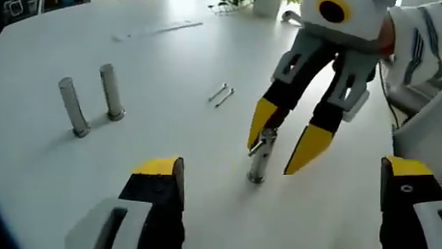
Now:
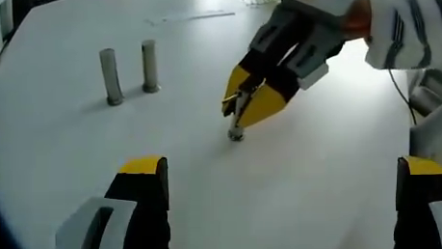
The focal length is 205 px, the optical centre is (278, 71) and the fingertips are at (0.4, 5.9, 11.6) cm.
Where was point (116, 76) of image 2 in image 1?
[78, 107]
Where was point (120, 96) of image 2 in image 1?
[85, 126]
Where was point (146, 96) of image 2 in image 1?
[112, 124]
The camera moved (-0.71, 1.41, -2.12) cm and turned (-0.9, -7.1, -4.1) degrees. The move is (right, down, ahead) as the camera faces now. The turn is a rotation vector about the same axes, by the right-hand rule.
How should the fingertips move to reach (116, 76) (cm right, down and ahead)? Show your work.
Same point in image 1: (78, 107)
Lens distortion: too large to triangulate
Estimated depth ≈ 17.9 cm
Right of the camera ≈ -18.4 cm
Down from the camera ≈ 0.6 cm
Offset = (right, down, depth) - fingertips = (-18.4, 0.6, 17.9) - (0.4, 5.9, 11.6) = (-18.8, -5.3, 6.3) cm
Between the fingers? no
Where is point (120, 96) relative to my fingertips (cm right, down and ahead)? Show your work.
Same point in image 1: (85, 126)
Lens distortion: too large to triangulate
Estimated depth ≈ 19.1 cm
Right of the camera ≈ -18.9 cm
Down from the camera ≈ 2.9 cm
Offset = (right, down, depth) - fingertips = (-18.9, 2.9, 19.1) - (0.4, 5.9, 11.6) = (-19.3, -3.0, 7.5) cm
Between the fingers? no
